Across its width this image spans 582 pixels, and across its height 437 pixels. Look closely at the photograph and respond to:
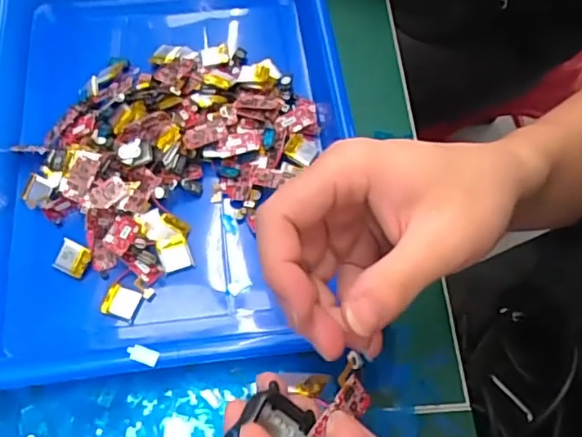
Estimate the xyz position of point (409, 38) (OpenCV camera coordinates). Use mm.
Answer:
(142, -216, 684)

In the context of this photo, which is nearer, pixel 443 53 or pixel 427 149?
pixel 427 149

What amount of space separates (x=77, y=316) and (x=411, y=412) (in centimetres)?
21.1

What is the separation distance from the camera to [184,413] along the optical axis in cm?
31.6

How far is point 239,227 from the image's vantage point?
37.0 centimetres

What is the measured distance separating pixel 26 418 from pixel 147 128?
19.1 cm

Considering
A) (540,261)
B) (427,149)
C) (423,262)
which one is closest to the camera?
(423,262)

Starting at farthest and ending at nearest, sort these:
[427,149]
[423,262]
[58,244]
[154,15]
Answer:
1. [154,15]
2. [58,244]
3. [427,149]
4. [423,262]

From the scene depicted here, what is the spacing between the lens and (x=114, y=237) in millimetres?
338

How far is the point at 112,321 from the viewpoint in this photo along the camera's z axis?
337 mm

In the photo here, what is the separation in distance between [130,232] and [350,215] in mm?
163

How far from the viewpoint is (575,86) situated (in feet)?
2.812

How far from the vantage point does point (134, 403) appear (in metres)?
0.317

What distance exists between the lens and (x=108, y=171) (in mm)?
370

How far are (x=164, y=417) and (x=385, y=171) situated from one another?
0.632 feet

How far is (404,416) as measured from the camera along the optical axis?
32.0 centimetres

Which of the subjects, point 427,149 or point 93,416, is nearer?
point 427,149

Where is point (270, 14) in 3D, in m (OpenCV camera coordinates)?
(-0.017, -0.172, 0.481)

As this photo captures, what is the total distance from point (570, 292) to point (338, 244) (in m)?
0.205

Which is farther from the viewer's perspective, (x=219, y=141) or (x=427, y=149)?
(x=219, y=141)

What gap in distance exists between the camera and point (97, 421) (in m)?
0.312

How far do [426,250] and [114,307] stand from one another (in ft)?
0.675

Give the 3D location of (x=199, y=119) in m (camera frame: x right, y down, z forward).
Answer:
(-0.063, -0.068, 0.386)
